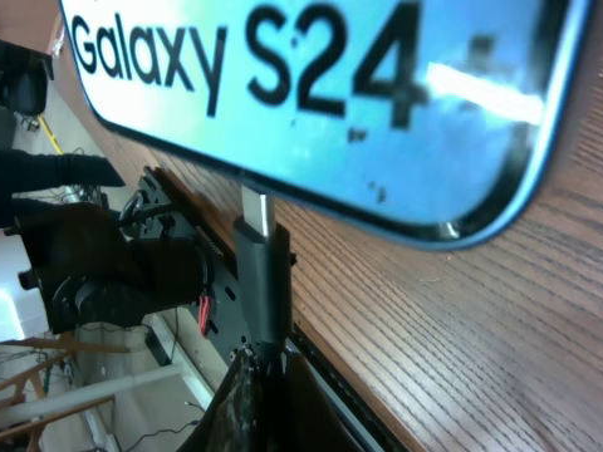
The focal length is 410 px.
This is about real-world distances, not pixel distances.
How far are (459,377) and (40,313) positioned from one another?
264 millimetres

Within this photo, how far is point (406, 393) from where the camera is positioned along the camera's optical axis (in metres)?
0.280

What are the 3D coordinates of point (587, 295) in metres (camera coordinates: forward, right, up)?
(0.216, 0.147, -0.036)

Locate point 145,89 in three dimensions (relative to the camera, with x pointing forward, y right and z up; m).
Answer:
(0.053, -0.021, 0.018)

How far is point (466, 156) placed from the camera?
0.091 feet

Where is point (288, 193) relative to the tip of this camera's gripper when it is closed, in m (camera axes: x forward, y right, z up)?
(-0.054, 0.004, 0.038)

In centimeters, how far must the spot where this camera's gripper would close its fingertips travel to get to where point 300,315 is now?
24.7

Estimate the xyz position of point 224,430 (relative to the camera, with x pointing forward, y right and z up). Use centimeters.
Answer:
(6.0, -1.2, -3.0)

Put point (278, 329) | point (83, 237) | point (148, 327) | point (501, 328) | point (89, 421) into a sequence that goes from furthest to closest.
point (89, 421) → point (148, 327) → point (83, 237) → point (501, 328) → point (278, 329)

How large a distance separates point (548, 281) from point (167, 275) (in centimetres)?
26.4

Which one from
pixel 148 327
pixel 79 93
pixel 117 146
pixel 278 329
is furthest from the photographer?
pixel 148 327

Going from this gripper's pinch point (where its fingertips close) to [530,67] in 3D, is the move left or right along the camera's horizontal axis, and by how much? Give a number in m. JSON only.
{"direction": "right", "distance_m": 0.019}

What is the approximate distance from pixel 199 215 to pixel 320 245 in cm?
15.9

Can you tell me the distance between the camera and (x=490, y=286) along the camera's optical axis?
0.246 metres

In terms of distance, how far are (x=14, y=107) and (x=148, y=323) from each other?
2.227m

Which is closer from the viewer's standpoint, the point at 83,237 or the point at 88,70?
the point at 88,70

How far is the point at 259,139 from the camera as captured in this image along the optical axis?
0.040m

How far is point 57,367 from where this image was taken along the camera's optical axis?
2953 millimetres

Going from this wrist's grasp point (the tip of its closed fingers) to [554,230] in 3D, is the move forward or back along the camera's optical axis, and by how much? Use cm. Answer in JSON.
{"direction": "forward", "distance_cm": 13.1}

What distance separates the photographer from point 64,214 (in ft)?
0.950

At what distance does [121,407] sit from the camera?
2225 millimetres

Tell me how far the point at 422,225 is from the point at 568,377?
245 millimetres

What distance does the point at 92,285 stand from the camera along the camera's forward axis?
0.261m

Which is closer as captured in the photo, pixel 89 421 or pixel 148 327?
pixel 148 327

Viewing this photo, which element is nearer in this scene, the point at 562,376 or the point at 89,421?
the point at 562,376

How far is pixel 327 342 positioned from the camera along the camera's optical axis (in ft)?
1.055

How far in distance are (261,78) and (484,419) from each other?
27.3 cm
